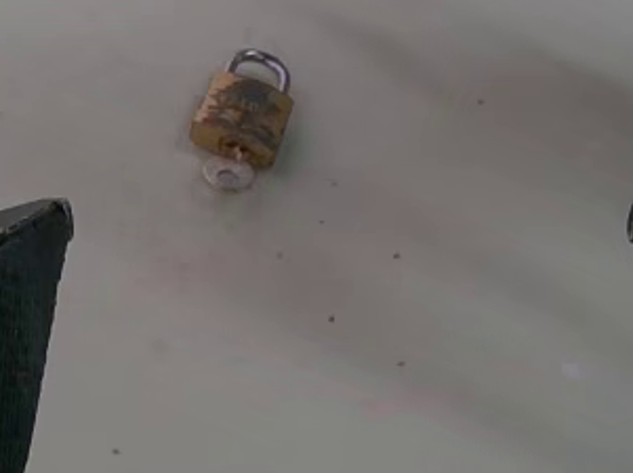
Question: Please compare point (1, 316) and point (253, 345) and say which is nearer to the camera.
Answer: point (1, 316)

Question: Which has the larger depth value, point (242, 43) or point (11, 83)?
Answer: point (242, 43)

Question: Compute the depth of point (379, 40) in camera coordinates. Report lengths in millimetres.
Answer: about 268 mm

